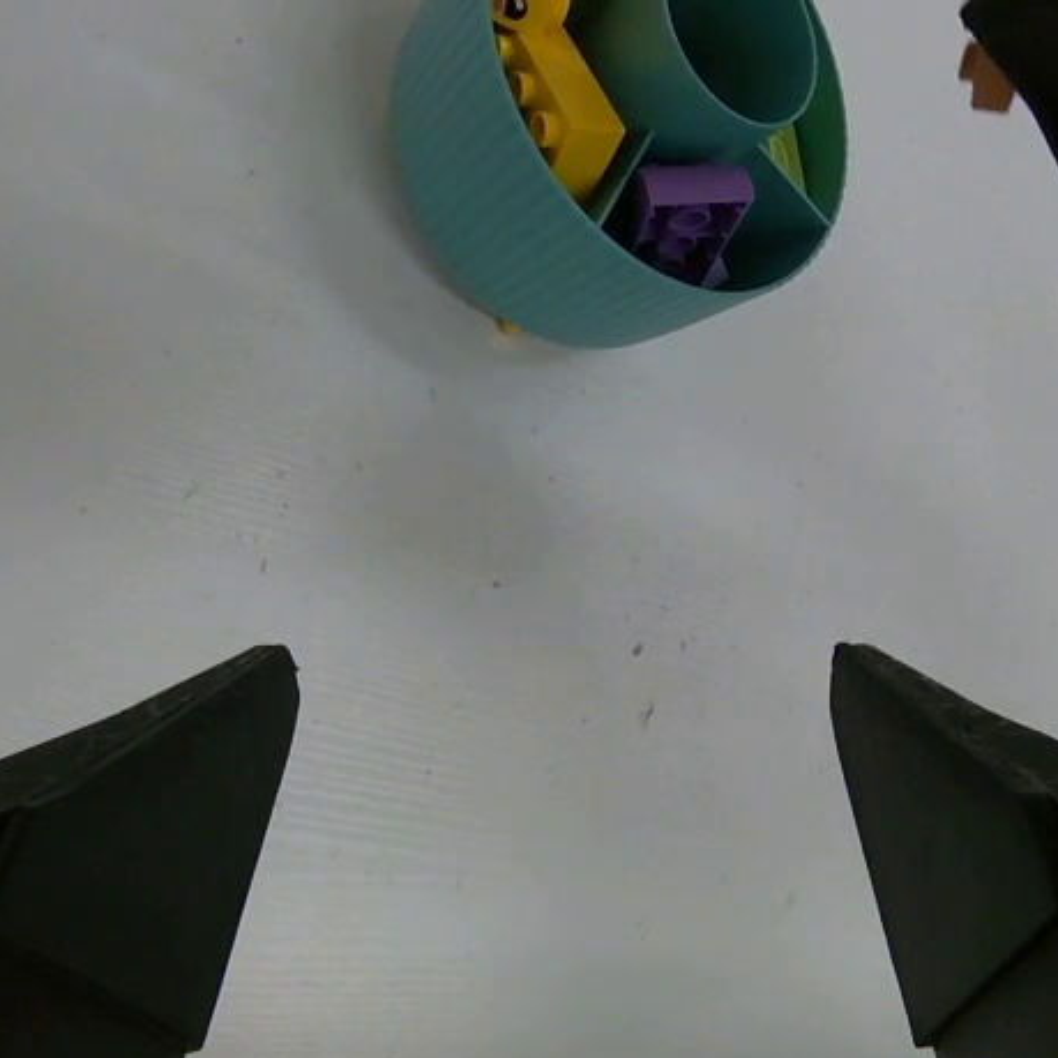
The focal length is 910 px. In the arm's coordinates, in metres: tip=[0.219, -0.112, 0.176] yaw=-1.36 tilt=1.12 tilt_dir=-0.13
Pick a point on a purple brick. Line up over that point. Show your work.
Purple brick: at (690, 208)
Going straight down, the gripper lands at: (274, 675)
Error right in the picture ~ 0.085 m
Error up in the picture ~ 0.134 m
Picture right, in the arm's axes = (cos(yaw), sin(yaw)) = (cos(-1.36), sin(-1.36)) = (0.209, -0.978)
Picture up, in the arm's axes = (-sin(yaw), cos(yaw)) = (0.978, 0.209)
Move = error right * picture right + error up * picture up = 0.085 * (0.209, -0.978) + 0.134 * (0.978, 0.209) = (0.149, -0.055) m
Target = tip + move = (0.219, -0.112) + (0.149, -0.055) = (0.368, -0.167) m
Length of the move = sqrt(0.149**2 + (-0.055)**2) = 0.159 m
Lined up to begin with (within 0.02 m)? 0.159 >= 0.02, so no
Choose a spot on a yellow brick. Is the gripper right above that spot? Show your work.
Yellow brick: at (572, 121)
Going straight down, the gripper lands at: (274, 675)
Error right in the picture ~ 0.046 m
Error up in the picture ~ 0.150 m
Picture right, in the arm's axes = (cos(yaw), sin(yaw)) = (cos(-1.36), sin(-1.36)) = (0.209, -0.978)
Picture up, in the arm's axes = (-sin(yaw), cos(yaw)) = (0.978, 0.209)
Move = error right * picture right + error up * picture up = 0.046 * (0.209, -0.978) + 0.150 * (0.978, 0.209) = (0.156, -0.014) m
Target = tip + move = (0.219, -0.112) + (0.156, -0.014) = (0.375, -0.126) m
Length of the move = sqrt(0.156**2 + (-0.014)**2) = 0.157 m
Lined up (within 0.02 m)? 0.157 >= 0.02, so no
